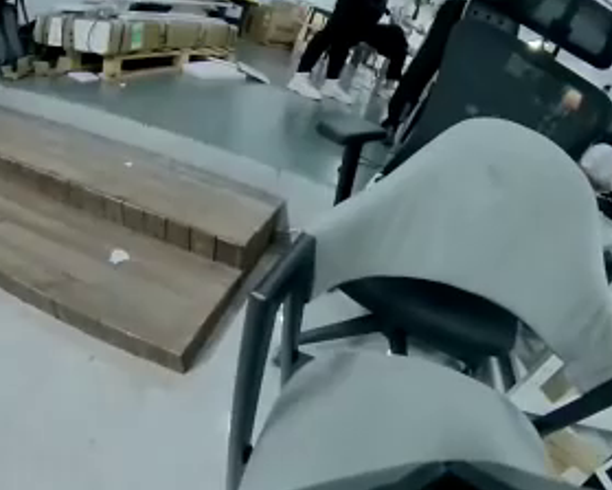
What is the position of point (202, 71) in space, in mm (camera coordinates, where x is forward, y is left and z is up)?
(2189, 707, 1098)

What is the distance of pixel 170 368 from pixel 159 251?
1.221 ft

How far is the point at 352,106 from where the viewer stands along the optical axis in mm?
2575

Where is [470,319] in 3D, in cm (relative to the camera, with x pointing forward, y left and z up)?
(58.7, -31.8, -14.5)

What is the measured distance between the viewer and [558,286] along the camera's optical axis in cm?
38.5

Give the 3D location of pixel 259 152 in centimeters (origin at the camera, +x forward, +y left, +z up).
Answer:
(139.3, 19.0, 36.3)

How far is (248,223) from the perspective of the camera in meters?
1.137

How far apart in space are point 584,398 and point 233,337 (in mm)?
921

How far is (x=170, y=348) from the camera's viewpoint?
86.3cm

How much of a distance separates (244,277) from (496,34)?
1036mm

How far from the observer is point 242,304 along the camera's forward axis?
1.116m

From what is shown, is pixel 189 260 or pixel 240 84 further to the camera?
pixel 240 84

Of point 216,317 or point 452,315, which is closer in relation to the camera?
point 452,315

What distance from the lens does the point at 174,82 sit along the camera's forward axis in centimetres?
193.6

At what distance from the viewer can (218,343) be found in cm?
98.4

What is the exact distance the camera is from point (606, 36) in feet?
1.872

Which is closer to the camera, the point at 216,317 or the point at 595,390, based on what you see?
the point at 595,390

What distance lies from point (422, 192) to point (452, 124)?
1.855ft

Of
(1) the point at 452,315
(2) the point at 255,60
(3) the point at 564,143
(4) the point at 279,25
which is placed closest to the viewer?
(1) the point at 452,315

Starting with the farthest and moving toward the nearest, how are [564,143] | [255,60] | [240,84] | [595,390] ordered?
[255,60], [240,84], [564,143], [595,390]

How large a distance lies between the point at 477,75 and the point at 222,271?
36.49 inches

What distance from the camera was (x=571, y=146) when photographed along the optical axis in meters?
0.718
